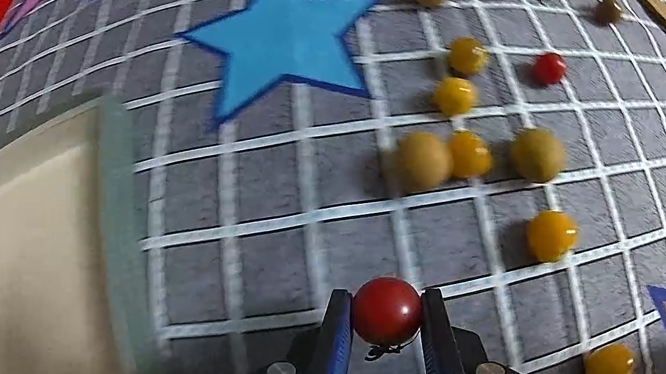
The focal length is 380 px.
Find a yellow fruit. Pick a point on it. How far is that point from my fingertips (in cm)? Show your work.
Where the fingertips would meet: pixel (385, 300), depth ≈ 13.1 cm
Yellow fruit: pixel (472, 157), depth ≈ 16.5 cm
Ahead = object depth - fingertip depth = 16.5 - 13.1 = 3.4 cm
Right of the fingertips ≈ 3.9 cm
Down from the fingertips ≈ -5.5 cm
Total distance = √(ahead² + right² + down²) = √(3.4² + 3.9² + (-5.5)²) = 7.6 cm
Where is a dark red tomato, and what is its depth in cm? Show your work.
Position in the image: (388, 314)
Edges: (387, 277), (387, 346)
Span in pixels = 346 - 277 = 69 px
Physical span ≈ 2.2 cm
Depth = focal length × physical span / span in pixels = 380 × 2.2 / 69 = 12.1 cm
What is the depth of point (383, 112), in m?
0.187
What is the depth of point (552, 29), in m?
0.221
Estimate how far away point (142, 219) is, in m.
0.159
